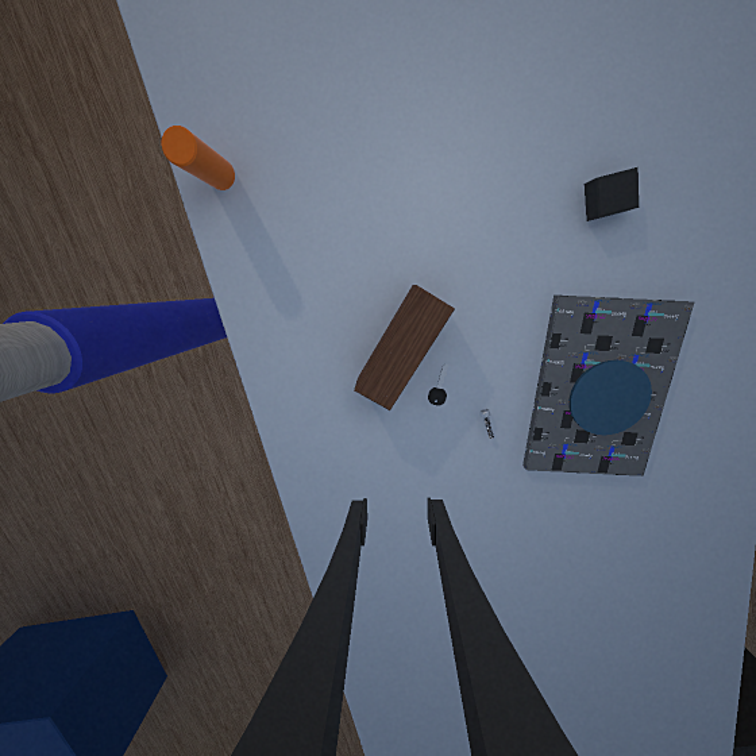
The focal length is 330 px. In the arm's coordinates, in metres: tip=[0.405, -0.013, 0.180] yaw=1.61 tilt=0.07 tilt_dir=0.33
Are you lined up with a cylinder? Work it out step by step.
Cylinder: pixel (197, 158)
Where the gripper would land: (389, 366)
Error right in the image ~ -0.146 m
Error up in the image ~ 0.177 m
Image right, in the arm's axes = (cos(yaw), sin(yaw)) = (cos(1.61), sin(1.61)) = (-0.039, 0.999)
Image up, in the arm's axes = (-sin(yaw), cos(yaw)) = (-0.999, -0.039)
Move = error right * image right + error up * image up = -0.146 * (-0.039, 0.999) + 0.177 * (-0.999, -0.039) = (-0.171, -0.153) m
Target = tip + move = (0.405, -0.013) + (-0.171, -0.153) = (0.234, -0.166) m
Length of the move = sqrt((-0.171)**2 + (-0.153)**2) = 0.229 m
Lined up (within 0.02 m)? 0.229 >= 0.02, so no
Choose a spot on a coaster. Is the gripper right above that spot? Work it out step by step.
Coaster: pixel (610, 397)
Where the gripper would land: (389, 366)
Error right in the image ~ 0.240 m
Error up in the image ~ -0.052 m
Image right, in the arm's axes = (cos(yaw), sin(yaw)) = (cos(1.61), sin(1.61)) = (-0.039, 0.999)
Image up, in the arm's axes = (-sin(yaw), cos(yaw)) = (-0.999, -0.039)
Move = error right * image right + error up * image up = 0.240 * (-0.039, 0.999) + (-0.052) * (-0.999, -0.039) = (0.043, 0.242) m
Target = tip + move = (0.405, -0.013) + (0.043, 0.242) = (0.448, 0.229) m
Length of the move = sqrt(0.043**2 + 0.242**2) = 0.246 m
Lined up (within 0.02 m)? 0.246 >= 0.02, so no
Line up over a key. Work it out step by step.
Key: pixel (438, 390)
Where the gripper would land: (389, 366)
Error right in the image ~ 0.054 m
Error up in the image ~ -0.042 m
Image right, in the arm's axes = (cos(yaw), sin(yaw)) = (cos(1.61), sin(1.61)) = (-0.039, 0.999)
Image up, in the arm's axes = (-sin(yaw), cos(yaw)) = (-0.999, -0.039)
Move = error right * image right + error up * image up = 0.054 * (-0.039, 0.999) + (-0.042) * (-0.999, -0.039) = (0.040, 0.056) m
Target = tip + move = (0.405, -0.013) + (0.040, 0.056) = (0.445, 0.043) m
Length of the move = sqrt(0.040**2 + 0.056**2) = 0.069 m
Lined up to begin with (within 0.02 m)? 0.069 >= 0.02, so no
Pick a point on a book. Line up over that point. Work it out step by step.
Book: pixel (585, 347)
Where the gripper would land: (389, 366)
Error right in the image ~ 0.208 m
Error up in the image ~ 0.003 m
Image right, in the arm's axes = (cos(yaw), sin(yaw)) = (cos(1.61), sin(1.61)) = (-0.039, 0.999)
Image up, in the arm's axes = (-sin(yaw), cos(yaw)) = (-0.999, -0.039)
Move = error right * image right + error up * image up = 0.208 * (-0.039, 0.999) + 0.003 * (-0.999, -0.039) = (-0.011, 0.208) m
Target = tip + move = (0.405, -0.013) + (-0.011, 0.208) = (0.394, 0.195) m
Length of the move = sqrt((-0.011)**2 + 0.208**2) = 0.208 m
Lined up to begin with (within 0.02 m)? 0.208 >= 0.02, so no
